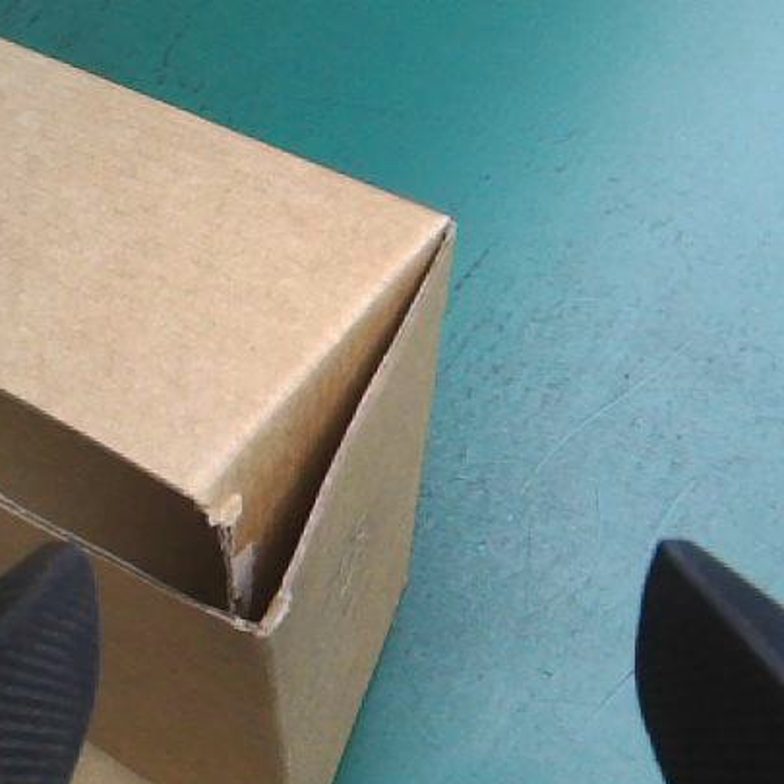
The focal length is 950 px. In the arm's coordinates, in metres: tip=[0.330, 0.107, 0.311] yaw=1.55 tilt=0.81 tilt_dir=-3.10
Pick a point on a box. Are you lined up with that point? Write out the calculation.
Box: at (88, 316)
Where the gripper would land if lowered vertically: (384, 742)
Gap right in the picture ≈ -0.051 m
Gap up in the picture ≈ 0.058 m
Picture right, in the arm's axes = (cos(yaw), sin(yaw)) = (cos(1.55), sin(1.55)) = (0.021, 1.000)
Picture up, in the arm's axes = (-sin(yaw), cos(yaw)) = (-1.000, 0.021)
Move = gap right × picture right + gap up × picture up = -0.051 × (0.021, 1.000) + 0.058 × (-1.000, 0.021) = (-0.059, -0.050) m
New position = tip + move = (0.330, 0.107) + (-0.059, -0.050) = (0.271, 0.057) m
Length of the move = √((-0.059)² + (-0.050)²) = 0.077 m
Lined up (within 0.02 m)? 0.077 ≥ 0.02, so no
